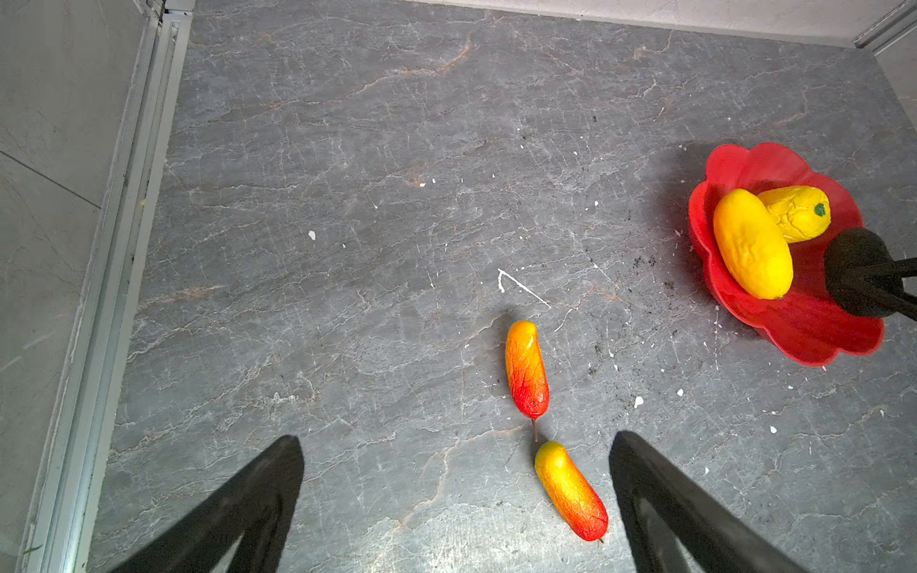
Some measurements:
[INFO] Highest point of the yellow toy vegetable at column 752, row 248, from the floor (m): 0.05
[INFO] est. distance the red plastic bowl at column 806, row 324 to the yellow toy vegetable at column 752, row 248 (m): 0.11
